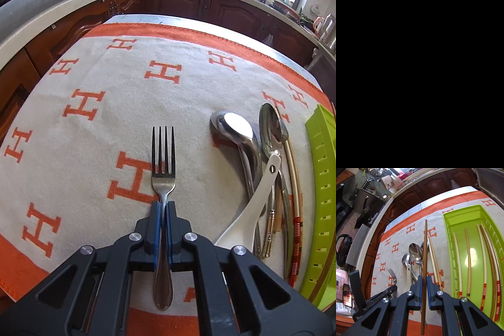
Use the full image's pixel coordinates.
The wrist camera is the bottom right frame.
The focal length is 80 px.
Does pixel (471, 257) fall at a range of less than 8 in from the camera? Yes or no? Yes.
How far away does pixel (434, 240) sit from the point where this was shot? 9.2 in.
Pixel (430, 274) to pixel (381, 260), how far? 12.0 in.
